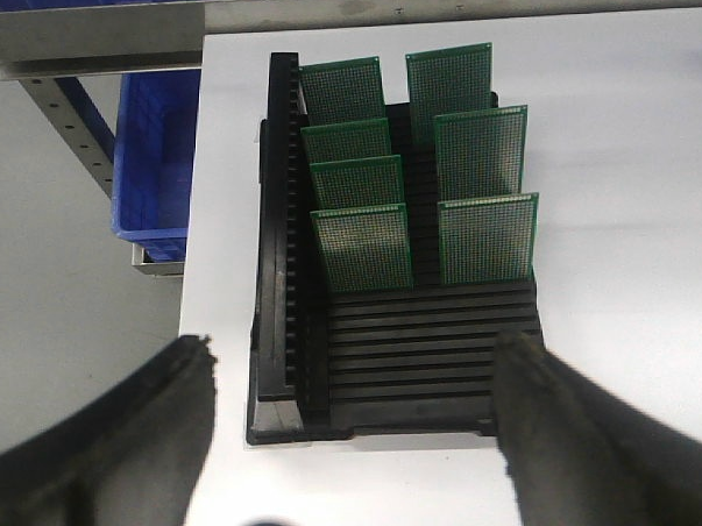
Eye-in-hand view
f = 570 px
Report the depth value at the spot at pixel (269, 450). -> about 385 millimeters
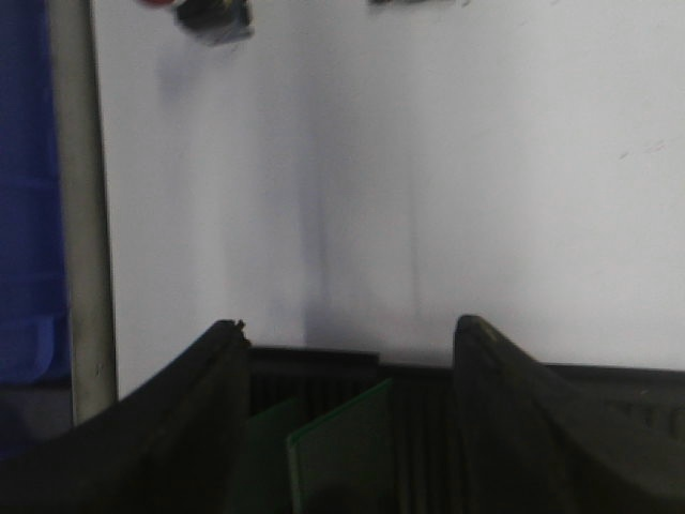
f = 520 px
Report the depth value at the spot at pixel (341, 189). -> about 329 millimeters
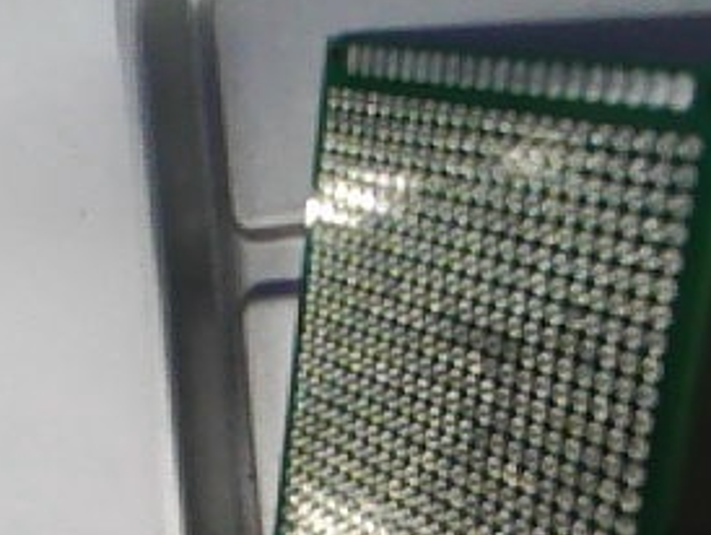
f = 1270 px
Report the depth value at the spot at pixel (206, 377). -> about 172 millimeters
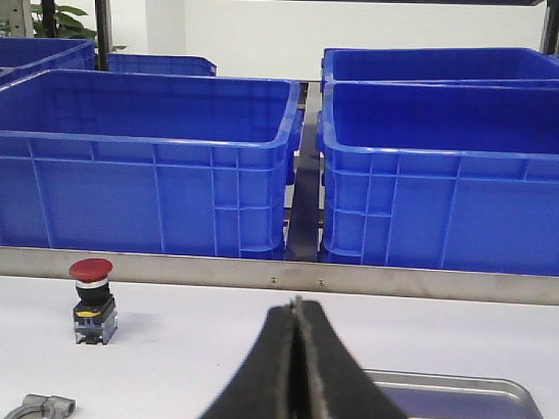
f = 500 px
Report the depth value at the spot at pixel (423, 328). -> about 525 millimeters
